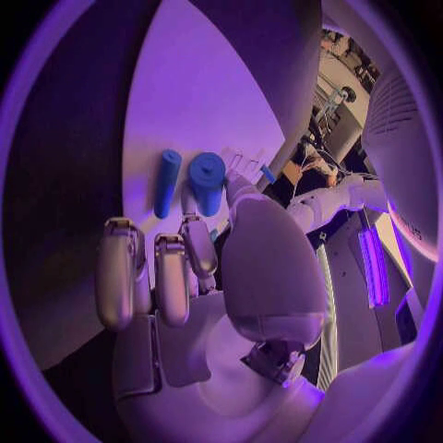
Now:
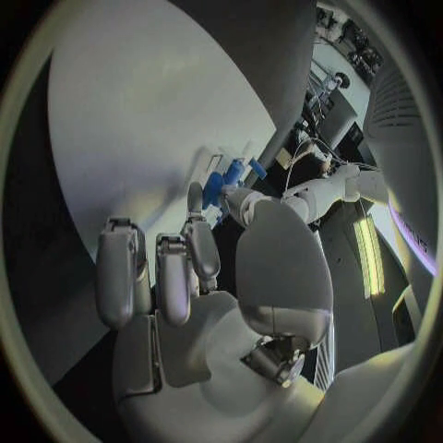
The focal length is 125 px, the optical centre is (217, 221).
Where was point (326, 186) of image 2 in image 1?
[331, 195]
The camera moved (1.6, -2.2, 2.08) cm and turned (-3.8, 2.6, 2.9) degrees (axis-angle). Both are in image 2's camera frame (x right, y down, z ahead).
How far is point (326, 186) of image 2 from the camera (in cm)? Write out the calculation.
Same point in image 1: (331, 195)
Lens distortion: too large to triangulate
Depth ≈ 31.5 cm
